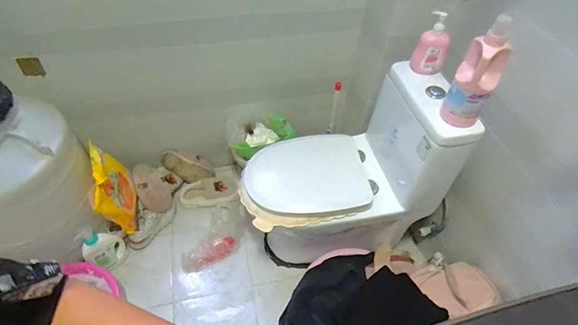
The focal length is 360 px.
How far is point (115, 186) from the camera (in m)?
1.325
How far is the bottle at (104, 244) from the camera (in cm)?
133.5
